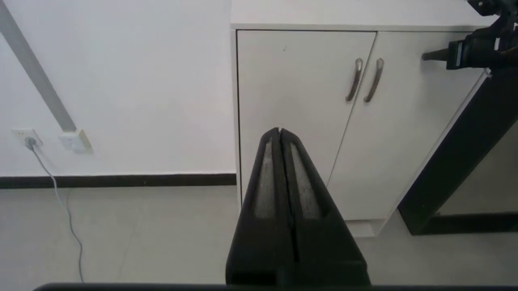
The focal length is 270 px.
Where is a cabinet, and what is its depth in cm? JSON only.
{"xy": [307, 96], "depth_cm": 60.3}
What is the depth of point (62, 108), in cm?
95.7
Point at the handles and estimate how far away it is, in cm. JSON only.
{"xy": [375, 82], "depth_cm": 58.6}
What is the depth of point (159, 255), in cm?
105.6
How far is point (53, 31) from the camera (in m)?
0.780
